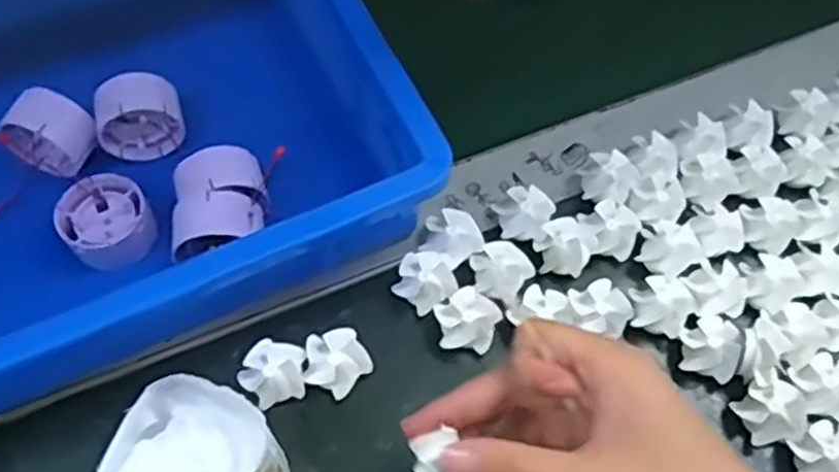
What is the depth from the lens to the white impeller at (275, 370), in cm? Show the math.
Edges: (265, 338), (265, 410)
Physical span across the view ~ 3.7 cm
Apparent span = 410 - 338 = 72 px
Focal length ~ 780 px
Depth = focal length * physical span / apparent span = 780 * 3.7 / 72 = 40.1 cm
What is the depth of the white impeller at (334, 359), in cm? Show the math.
Edges: (338, 327), (338, 401)
Physical span across the view ~ 3.8 cm
Apparent span = 401 - 327 = 74 px
Depth = focal length * physical span / apparent span = 780 * 3.8 / 74 = 40.1 cm
